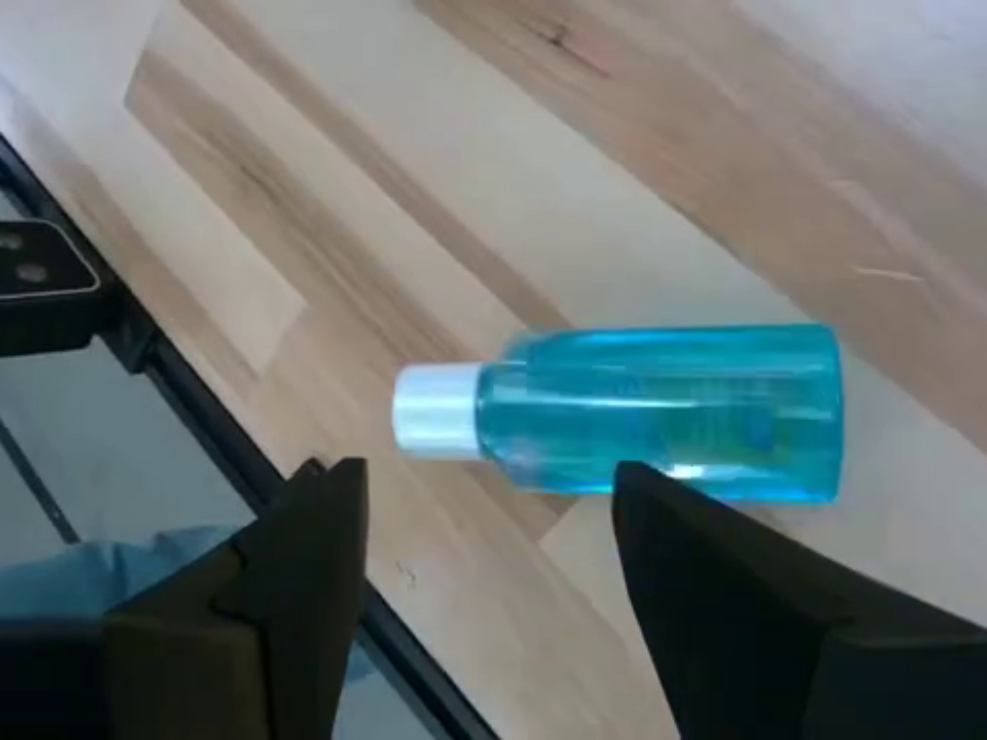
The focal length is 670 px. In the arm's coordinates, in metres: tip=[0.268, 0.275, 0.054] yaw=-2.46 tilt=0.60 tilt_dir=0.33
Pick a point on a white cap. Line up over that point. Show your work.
White cap: at (434, 422)
Where the gripper would land: (576, 434)
Gap right in the image ≈ -0.032 m
Gap up in the image ≈ -0.001 m
Image right, in the arm's axes = (cos(yaw), sin(yaw)) = (cos(-2.46), sin(-2.46)) = (-0.777, -0.630)
Image up, in the arm's axes = (-sin(yaw), cos(yaw)) = (0.630, -0.777)
Move = gap right × image right + gap up × image up = -0.032 × (-0.777, -0.630) + (-0.001) × (0.630, -0.777) = (0.024, 0.021) m
New position = tip + move = (0.268, 0.275) + (0.024, 0.021) = (0.292, 0.296) m
Length of the move = √(0.024² + 0.021²) = 0.032 m
Lined up before the move (within 0.02 m)? 0.032 ≥ 0.02, so no
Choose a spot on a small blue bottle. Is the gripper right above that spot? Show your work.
Small blue bottle: at (704, 401)
Where the gripper would land: (576, 434)
Gap right in the image ≈ 0.025 m
Gap up in the image ≈ 0.008 m
Image right, in the arm's axes = (cos(yaw), sin(yaw)) = (cos(-2.46), sin(-2.46)) = (-0.777, -0.630)
Image up, in the arm's axes = (-sin(yaw), cos(yaw)) = (0.630, -0.777)
Move = gap right × image right + gap up × image up = 0.025 × (-0.777, -0.630) + 0.008 × (0.630, -0.777) = (-0.014, -0.022) m
New position = tip + move = (0.268, 0.275) + (-0.014, -0.022) = (0.254, 0.253) m
Length of the move = √((-0.014)² + (-0.022)²) = 0.026 m
Lined up (within 0.02 m)? 0.026 ≥ 0.02, so no
